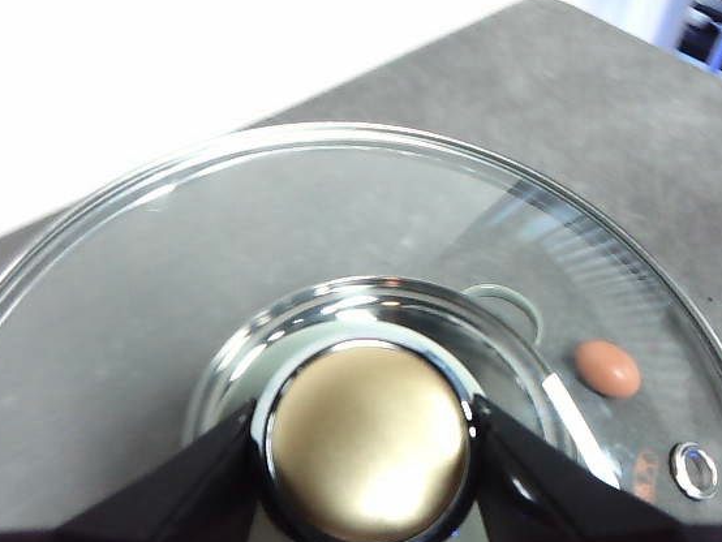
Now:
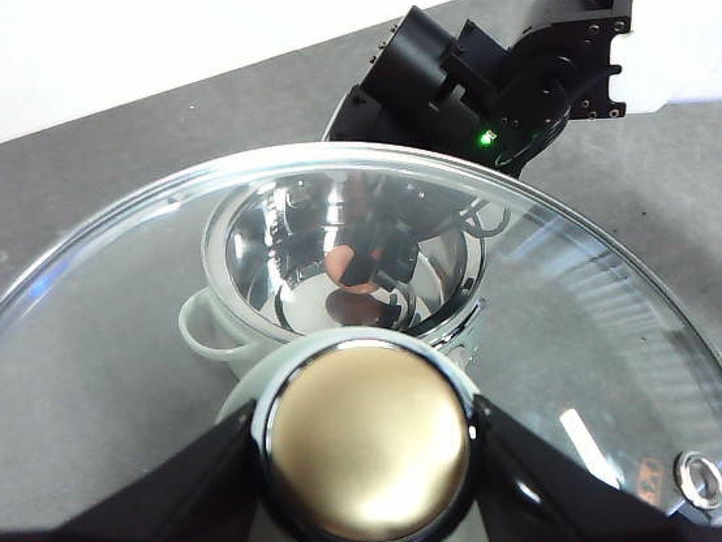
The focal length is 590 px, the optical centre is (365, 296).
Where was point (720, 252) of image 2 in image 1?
out of view
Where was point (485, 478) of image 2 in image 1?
on the gripper
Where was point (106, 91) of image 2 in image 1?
[46, 201]
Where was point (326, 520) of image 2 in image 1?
moved
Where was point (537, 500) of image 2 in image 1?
on the gripper
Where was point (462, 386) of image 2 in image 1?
moved
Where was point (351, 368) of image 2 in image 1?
moved
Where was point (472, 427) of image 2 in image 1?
on the gripper
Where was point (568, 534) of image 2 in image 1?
on the gripper
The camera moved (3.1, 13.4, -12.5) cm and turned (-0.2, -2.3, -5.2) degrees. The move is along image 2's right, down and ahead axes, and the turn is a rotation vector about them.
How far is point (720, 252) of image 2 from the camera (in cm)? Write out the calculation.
In image 1: out of view, so can't triangulate
Estimated depth ≈ 67.8 cm
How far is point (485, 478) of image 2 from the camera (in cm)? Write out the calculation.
In image 1: it moves with the camera, so can't triangulate
Estimated depth ≈ 11.2 cm
